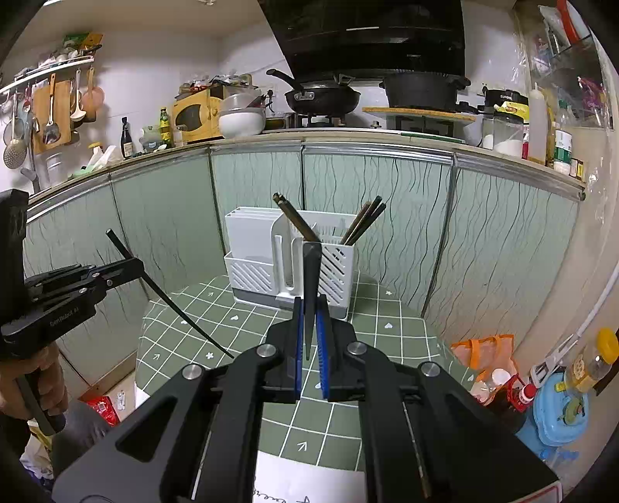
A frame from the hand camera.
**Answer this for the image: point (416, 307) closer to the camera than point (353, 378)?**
no

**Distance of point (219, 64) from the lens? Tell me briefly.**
The camera is 127.3 cm from point (219, 64).

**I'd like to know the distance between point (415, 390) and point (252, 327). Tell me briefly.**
They're about 39.5 cm apart.

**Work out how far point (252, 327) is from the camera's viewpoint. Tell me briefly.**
41.7 cm or so.

